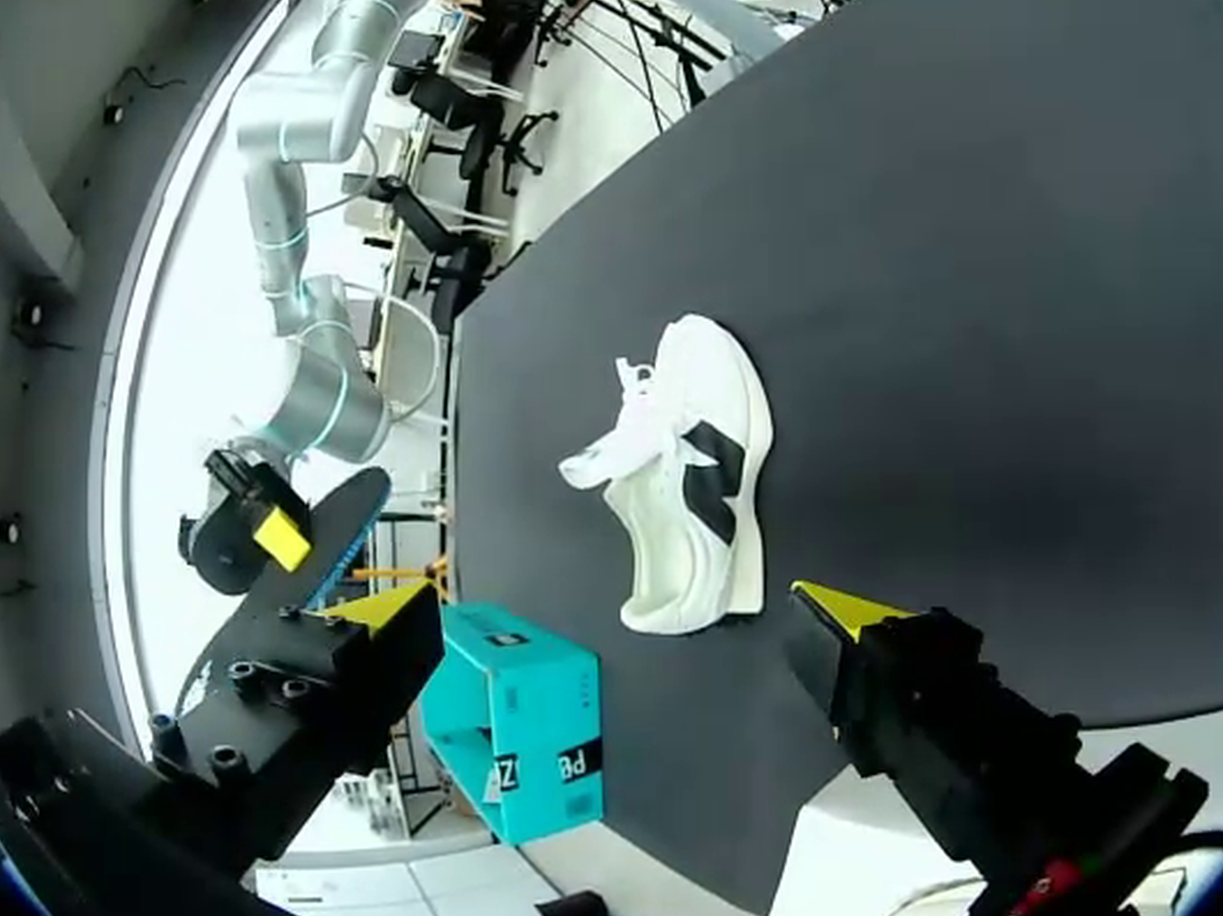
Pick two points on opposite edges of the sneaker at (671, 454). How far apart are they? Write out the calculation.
Actual size ≈ 24.0 cm
Edges: (636, 367), (737, 613)
Size in the image = √((737 − 636)² + (613 − 367)²) = 266 px
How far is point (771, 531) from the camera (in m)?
0.406
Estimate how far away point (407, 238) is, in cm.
288.3
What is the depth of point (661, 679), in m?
0.489
